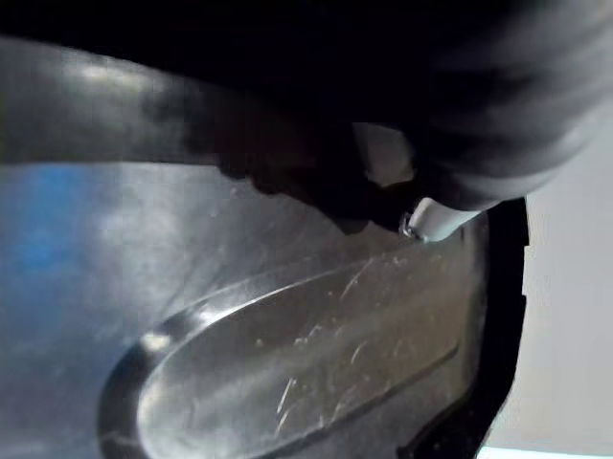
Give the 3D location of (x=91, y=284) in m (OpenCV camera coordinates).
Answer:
(-0.047, 0.008, 0.064)

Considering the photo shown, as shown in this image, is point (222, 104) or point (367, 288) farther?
point (367, 288)

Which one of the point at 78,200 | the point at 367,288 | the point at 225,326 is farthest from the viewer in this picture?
the point at 367,288

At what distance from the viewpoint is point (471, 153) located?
2.46 inches

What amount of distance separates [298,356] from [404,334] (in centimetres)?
5.9

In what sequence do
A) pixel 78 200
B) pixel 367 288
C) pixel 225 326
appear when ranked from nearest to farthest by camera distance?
pixel 78 200
pixel 225 326
pixel 367 288

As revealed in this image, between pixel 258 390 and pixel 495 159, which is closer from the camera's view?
pixel 495 159

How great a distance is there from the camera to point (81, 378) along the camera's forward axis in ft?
0.211

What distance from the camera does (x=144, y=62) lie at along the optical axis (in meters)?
0.064

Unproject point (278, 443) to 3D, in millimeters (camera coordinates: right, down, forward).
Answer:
(-12, 65, 99)

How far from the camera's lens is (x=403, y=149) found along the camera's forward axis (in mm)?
118

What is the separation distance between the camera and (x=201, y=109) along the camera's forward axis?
7.1cm

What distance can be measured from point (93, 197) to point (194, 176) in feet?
0.068

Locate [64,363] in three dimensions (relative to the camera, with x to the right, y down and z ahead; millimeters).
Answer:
(-52, 24, 62)

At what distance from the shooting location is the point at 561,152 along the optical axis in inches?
2.24

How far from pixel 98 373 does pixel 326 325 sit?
0.213ft

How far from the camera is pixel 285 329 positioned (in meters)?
0.095

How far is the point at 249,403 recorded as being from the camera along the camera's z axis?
0.292ft

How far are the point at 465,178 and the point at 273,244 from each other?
5.3 cm

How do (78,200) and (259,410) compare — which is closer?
(78,200)

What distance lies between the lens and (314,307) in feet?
0.332

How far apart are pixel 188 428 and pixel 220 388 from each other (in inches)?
0.46
